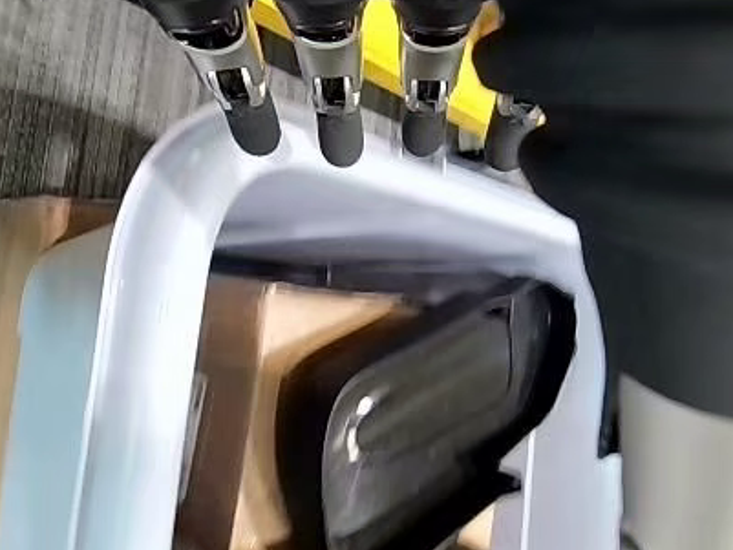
Depth-wise, of the point at (311, 72) and the point at (128, 15), the nearer is the point at (311, 72).
Of the point at (494, 59) and the point at (92, 189), the one in front from the camera's view is the point at (494, 59).
From the viewpoint of this photo, the point at (127, 306) is 173 millimetres away.
Along the camera's viewing axis, the point at (673, 492) is 73 millimetres out.
Judging by eye, the point at (8, 439) is 418 millimetres from the camera.
Straight-line distance, the point at (128, 15) to the point at (127, 306): 620 millimetres.
